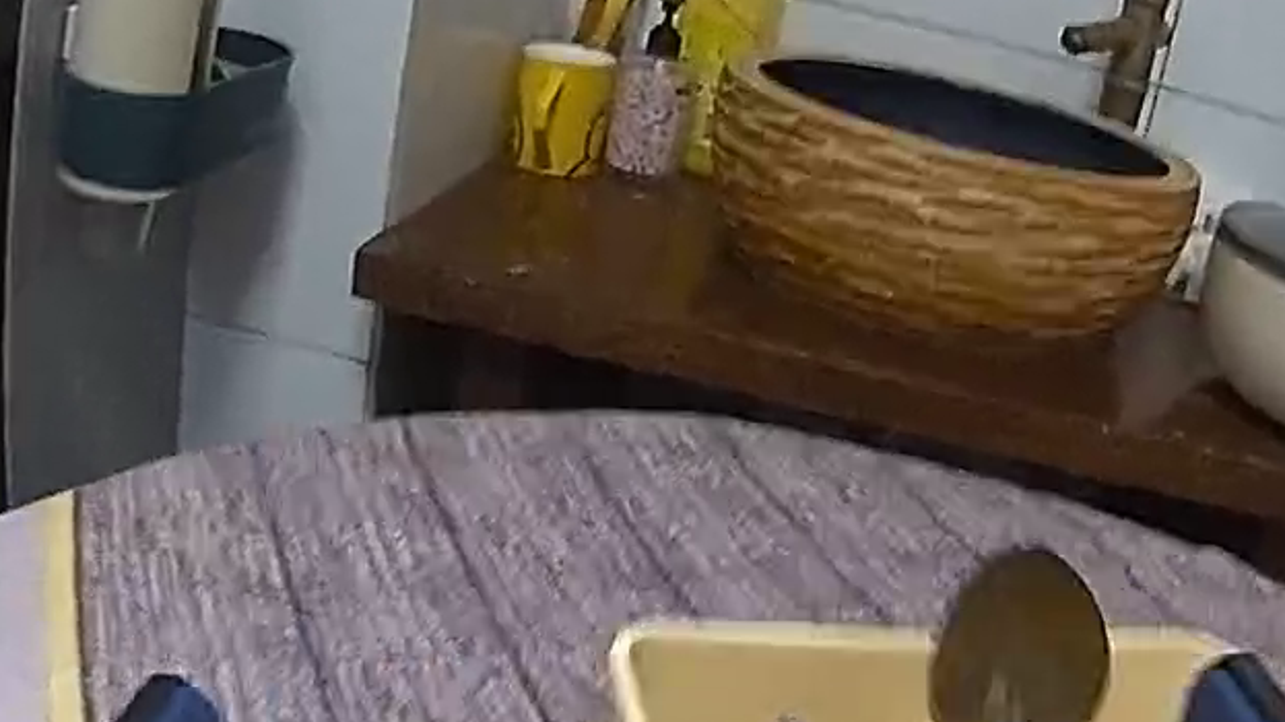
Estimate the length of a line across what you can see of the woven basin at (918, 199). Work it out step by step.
Real size ≈ 34.1 cm
Edges: (715, 147), (1170, 266)
Apparent size = √((1170 − 715)² + (266 − 147)²) = 470 px
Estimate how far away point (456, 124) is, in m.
1.010
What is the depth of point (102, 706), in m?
0.371
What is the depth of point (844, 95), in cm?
108.1
